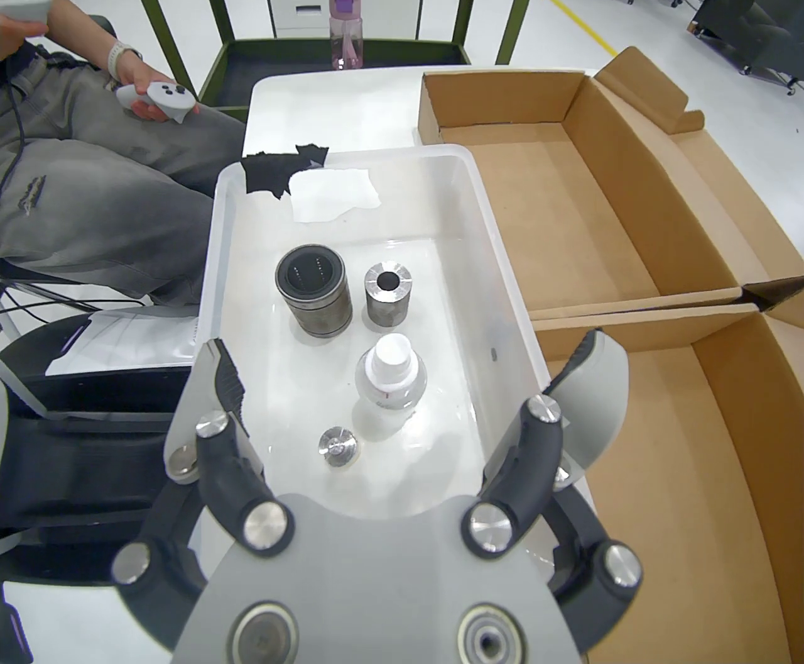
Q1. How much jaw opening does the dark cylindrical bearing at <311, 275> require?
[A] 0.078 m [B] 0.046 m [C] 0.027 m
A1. [B] 0.046 m

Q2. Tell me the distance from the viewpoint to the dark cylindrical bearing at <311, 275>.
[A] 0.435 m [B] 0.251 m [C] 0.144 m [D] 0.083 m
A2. [B] 0.251 m

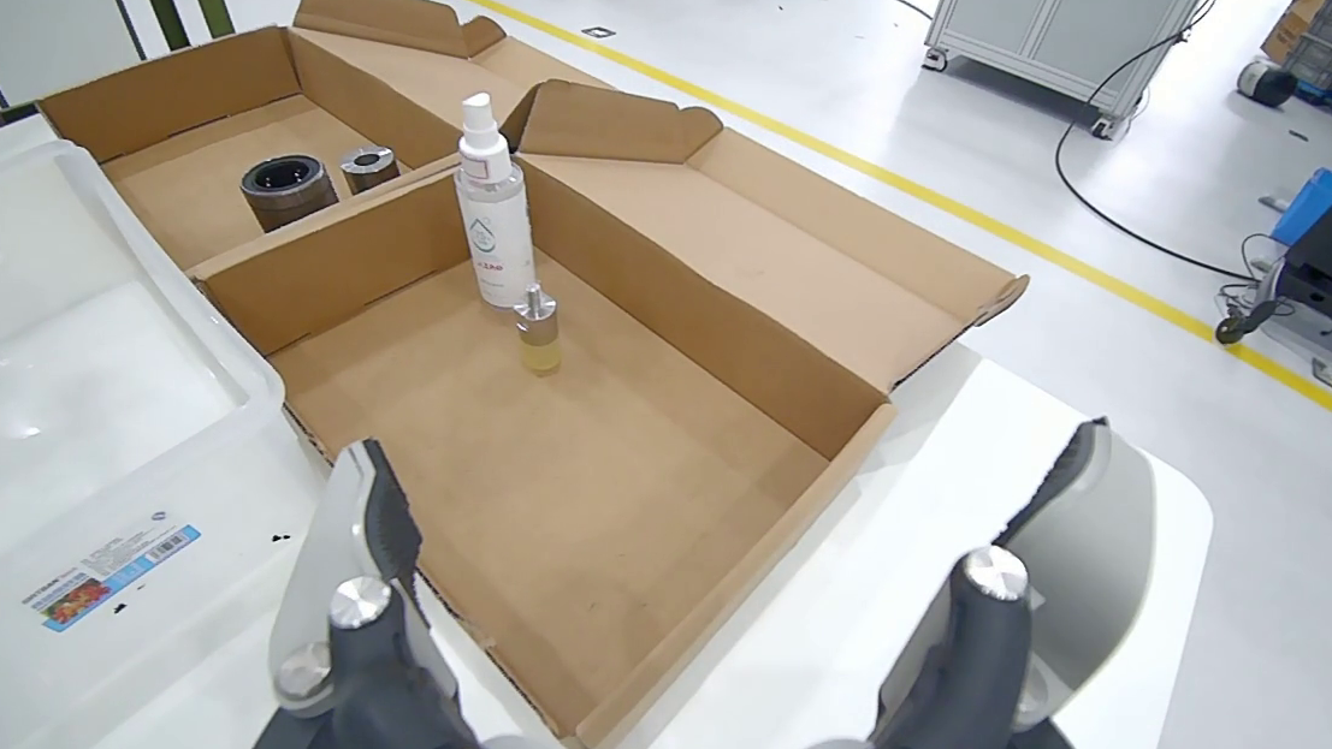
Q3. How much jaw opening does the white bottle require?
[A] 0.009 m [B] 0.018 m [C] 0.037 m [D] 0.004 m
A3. [C] 0.037 m

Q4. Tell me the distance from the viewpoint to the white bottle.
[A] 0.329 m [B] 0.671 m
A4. [A] 0.329 m

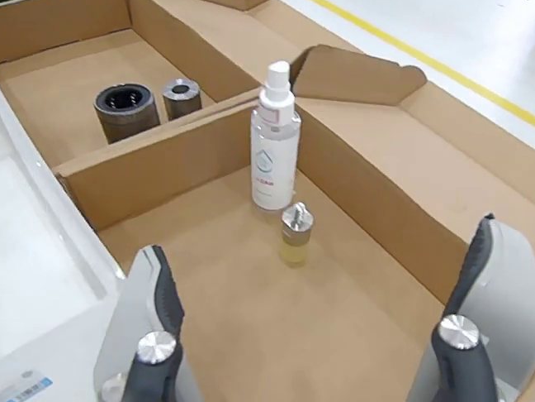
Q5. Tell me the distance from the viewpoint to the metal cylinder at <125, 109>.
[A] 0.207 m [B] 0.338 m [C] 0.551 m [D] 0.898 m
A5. [B] 0.338 m

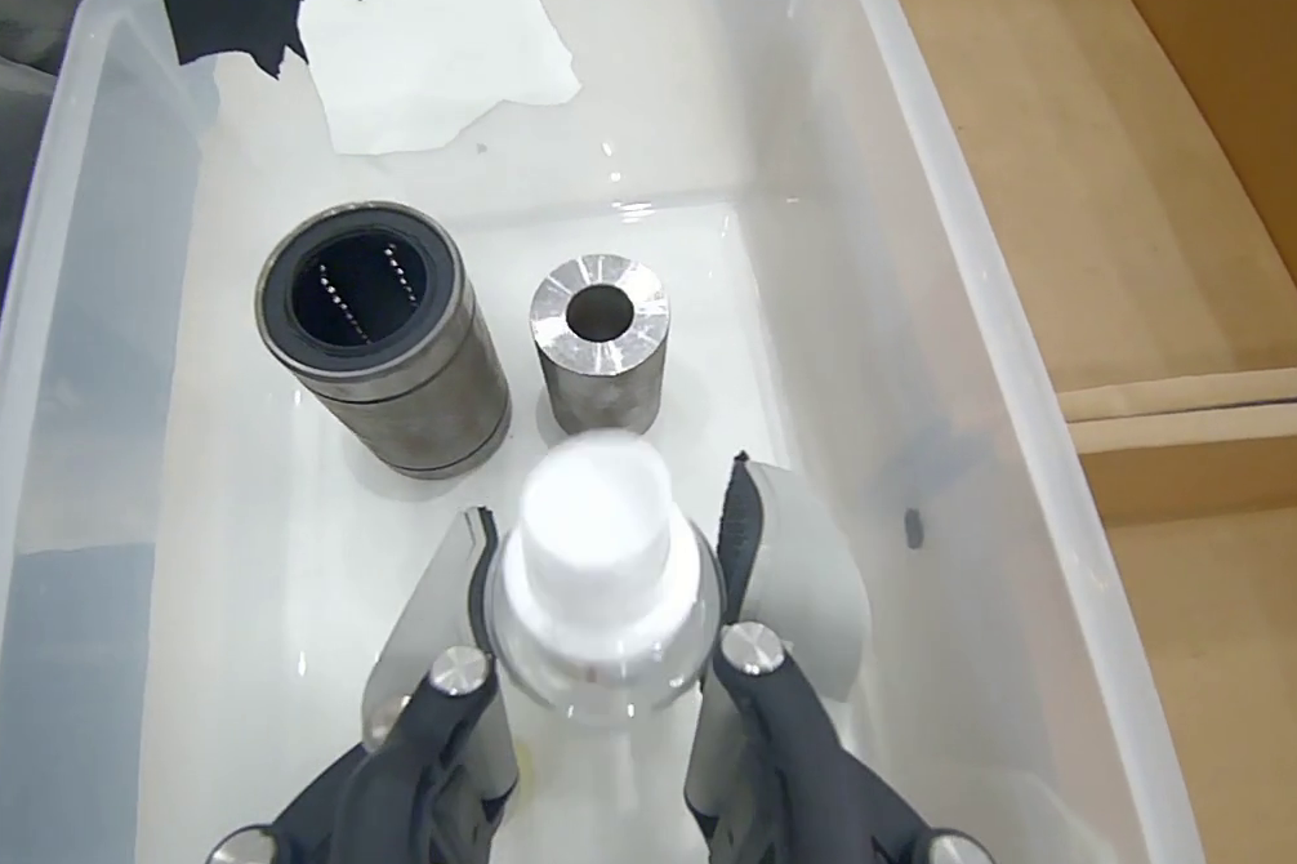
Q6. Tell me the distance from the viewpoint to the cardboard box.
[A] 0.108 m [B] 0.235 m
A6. [B] 0.235 m

